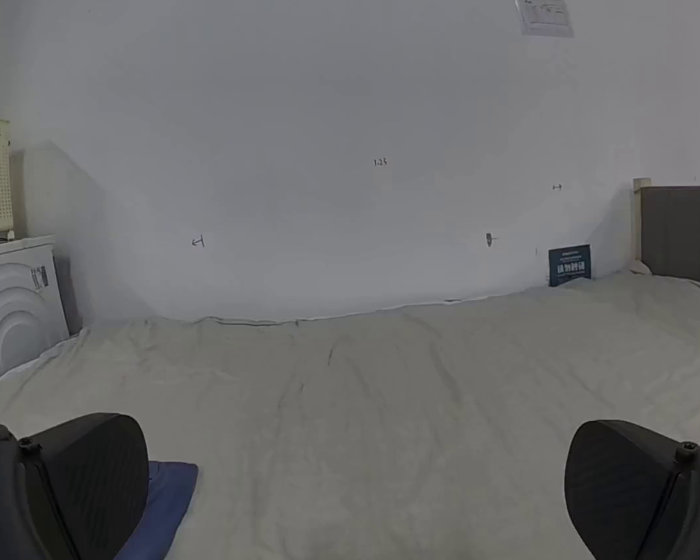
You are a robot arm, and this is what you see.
depth of the spot at pixel [554, 498]:
13.6 in
the spot at pixel [470, 458] z-depth:
17.5 in
range to the spot at pixel [108, 453]:
2.8 in
distance from camera to the spot at pixel [550, 479]:
14.8 in
camera-to-spot at pixel [261, 501] distance:
15.9 in
the spot at pixel [218, 31] observed depth:
41.5 in
